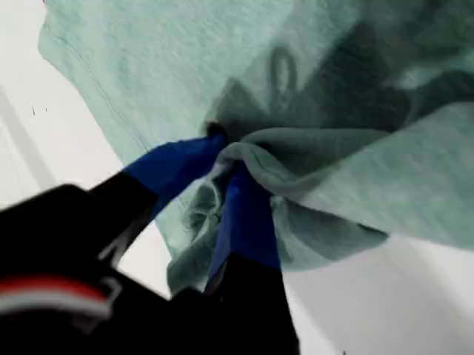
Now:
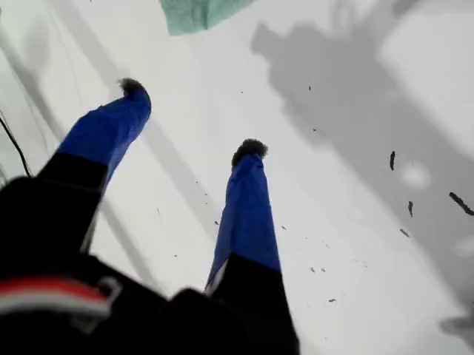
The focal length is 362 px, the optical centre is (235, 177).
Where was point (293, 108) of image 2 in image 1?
out of view
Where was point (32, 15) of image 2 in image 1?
out of view
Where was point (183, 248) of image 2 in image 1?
out of view
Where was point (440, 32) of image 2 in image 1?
out of view
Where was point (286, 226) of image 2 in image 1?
out of view
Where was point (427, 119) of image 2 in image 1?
out of view
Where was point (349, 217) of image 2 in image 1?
out of view
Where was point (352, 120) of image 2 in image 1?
out of view
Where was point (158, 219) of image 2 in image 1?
out of view
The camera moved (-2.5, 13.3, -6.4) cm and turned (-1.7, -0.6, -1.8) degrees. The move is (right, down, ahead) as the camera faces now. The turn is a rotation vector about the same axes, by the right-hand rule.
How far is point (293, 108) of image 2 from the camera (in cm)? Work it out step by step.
Match in image 1: out of view, so can't triangulate
Depth ~ 23.4 cm
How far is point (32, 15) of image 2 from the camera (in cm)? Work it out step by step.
Match in image 1: out of view, so can't triangulate
Depth ~ 39.0 cm
